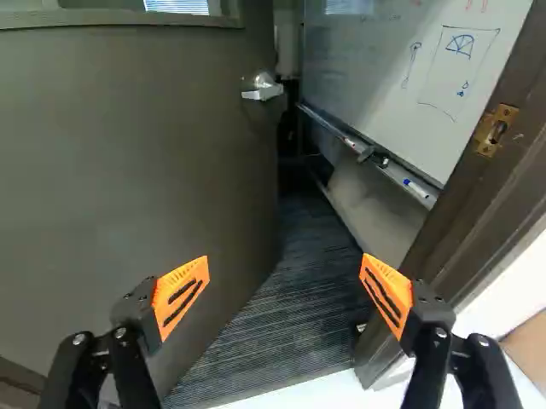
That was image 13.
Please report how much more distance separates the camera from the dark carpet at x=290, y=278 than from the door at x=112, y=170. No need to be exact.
0.82 meters
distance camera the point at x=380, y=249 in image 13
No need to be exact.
1.21 meters
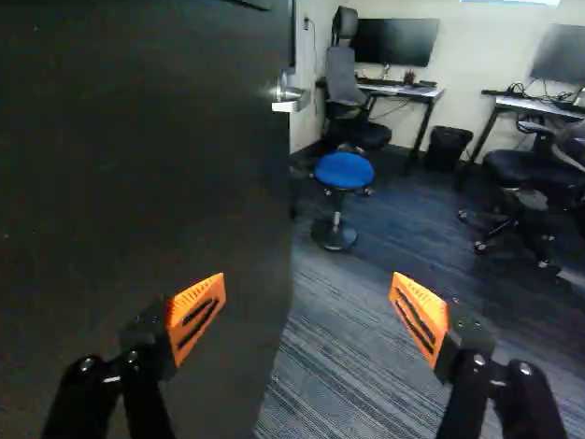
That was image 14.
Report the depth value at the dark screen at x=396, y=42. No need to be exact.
2.14 meters
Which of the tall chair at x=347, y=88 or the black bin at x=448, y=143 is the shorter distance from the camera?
the tall chair
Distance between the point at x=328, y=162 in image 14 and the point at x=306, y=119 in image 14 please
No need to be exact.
1.52 meters
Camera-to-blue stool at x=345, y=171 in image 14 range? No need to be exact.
1.21 meters
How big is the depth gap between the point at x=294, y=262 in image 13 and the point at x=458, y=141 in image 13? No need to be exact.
0.70 meters
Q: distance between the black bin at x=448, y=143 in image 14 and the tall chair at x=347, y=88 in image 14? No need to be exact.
1.24 meters
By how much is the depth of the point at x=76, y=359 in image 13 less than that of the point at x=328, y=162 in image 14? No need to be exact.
1.18 meters
